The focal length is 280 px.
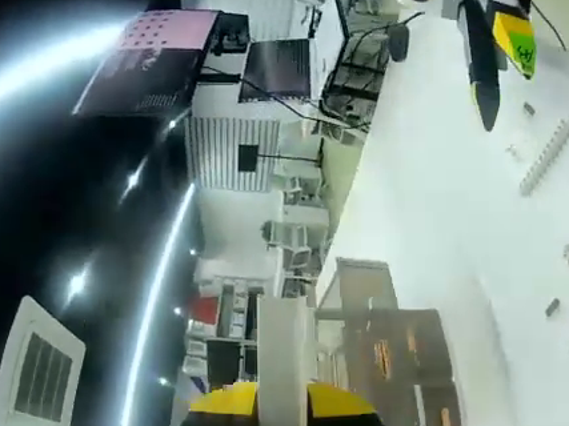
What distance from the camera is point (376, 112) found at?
2.348 feet

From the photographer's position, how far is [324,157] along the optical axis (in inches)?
191.29

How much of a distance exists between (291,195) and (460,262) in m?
4.21

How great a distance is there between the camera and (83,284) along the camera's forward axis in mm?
2233

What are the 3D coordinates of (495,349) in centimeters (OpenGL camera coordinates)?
(25.3, -15.0, -23.3)

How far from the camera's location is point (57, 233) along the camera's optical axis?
1.89 m

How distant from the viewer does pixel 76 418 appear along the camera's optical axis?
163.3 centimetres

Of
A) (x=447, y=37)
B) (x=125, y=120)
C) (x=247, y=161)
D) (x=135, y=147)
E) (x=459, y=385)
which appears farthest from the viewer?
(x=247, y=161)

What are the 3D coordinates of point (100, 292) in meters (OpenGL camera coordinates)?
(-2.045, -0.809, -2.540)

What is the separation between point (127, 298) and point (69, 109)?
243.1 cm

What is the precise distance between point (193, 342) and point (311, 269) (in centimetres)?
277.4

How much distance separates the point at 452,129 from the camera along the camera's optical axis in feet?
1.24

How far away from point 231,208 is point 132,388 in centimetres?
398.8

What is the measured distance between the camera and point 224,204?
580.0 centimetres

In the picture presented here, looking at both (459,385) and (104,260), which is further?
(104,260)

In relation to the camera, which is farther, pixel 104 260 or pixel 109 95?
pixel 104 260

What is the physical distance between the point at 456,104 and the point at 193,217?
5.95m

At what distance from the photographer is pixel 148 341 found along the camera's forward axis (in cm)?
373.0

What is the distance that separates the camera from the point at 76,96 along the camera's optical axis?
1921mm

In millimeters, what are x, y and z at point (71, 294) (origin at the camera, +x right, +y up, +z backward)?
(-2024, -695, -2011)

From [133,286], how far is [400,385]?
391.3 cm

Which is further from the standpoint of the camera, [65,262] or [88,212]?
[88,212]

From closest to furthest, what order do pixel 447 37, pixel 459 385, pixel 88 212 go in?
1. pixel 459 385
2. pixel 447 37
3. pixel 88 212
